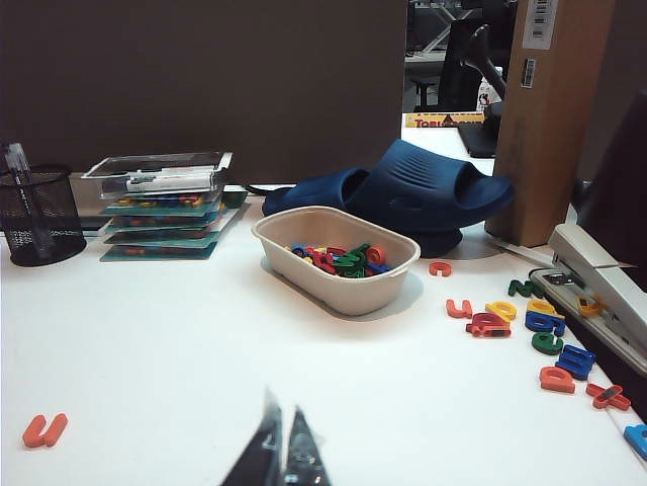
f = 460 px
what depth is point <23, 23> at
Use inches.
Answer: 25.0 in.
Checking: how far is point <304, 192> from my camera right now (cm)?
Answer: 59.9 cm.
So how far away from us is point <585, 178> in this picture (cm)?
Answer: 58.3 cm.
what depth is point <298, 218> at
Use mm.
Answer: 553 mm.
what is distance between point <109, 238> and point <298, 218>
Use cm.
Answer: 23.4 cm.
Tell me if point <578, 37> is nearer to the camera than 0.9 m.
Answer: Yep.
